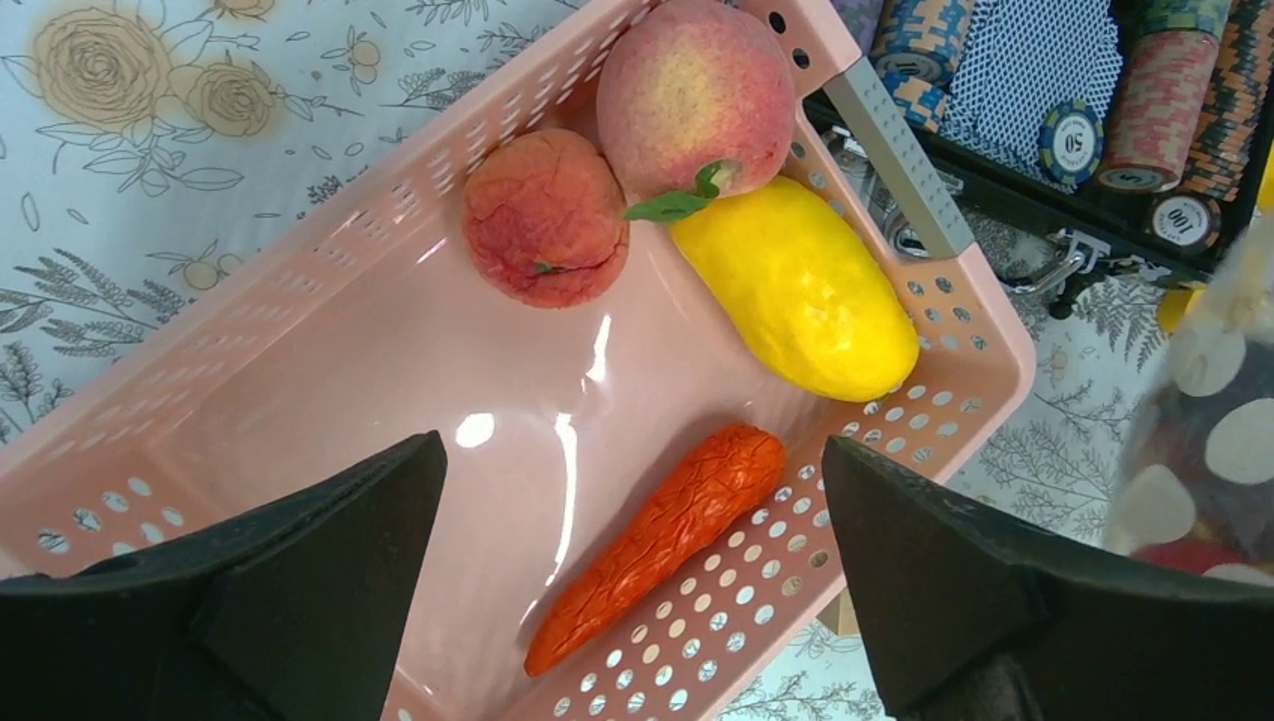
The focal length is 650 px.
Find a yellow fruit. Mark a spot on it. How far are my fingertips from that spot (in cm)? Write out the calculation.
Where the fingertips would meet: pixel (630, 448), depth ≈ 14.9 cm
Yellow fruit: pixel (780, 259), depth ≈ 25.1 cm
Forward = object depth − fingertip depth = 25.1 − 14.9 = 10.2 cm
Right of the fingertips ≈ 5.7 cm
Down from the fingertips ≈ -6.1 cm
Total distance = √(forward² + right² + down²) = √(10.2² + 5.7² + (-6.1)²) = 13.2 cm
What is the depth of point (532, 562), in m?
0.285
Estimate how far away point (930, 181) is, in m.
0.229
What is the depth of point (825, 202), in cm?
26.0
